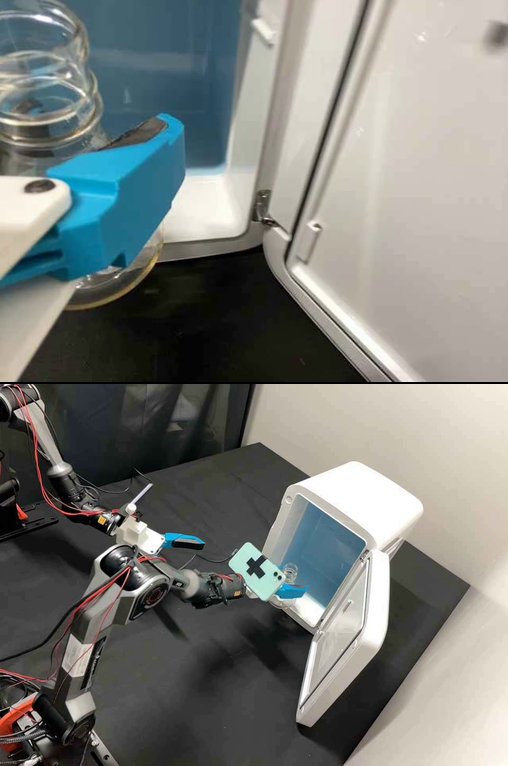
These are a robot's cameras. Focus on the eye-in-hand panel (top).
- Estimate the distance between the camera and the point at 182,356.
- 24.6 centimeters
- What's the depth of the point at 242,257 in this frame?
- 31.6 centimeters
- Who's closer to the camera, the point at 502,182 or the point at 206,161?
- the point at 502,182
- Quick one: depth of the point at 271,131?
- 23.5 centimeters
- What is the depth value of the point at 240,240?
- 30.3 centimeters
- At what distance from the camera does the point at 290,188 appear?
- 24.1 centimeters
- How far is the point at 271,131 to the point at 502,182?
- 13.3 centimeters
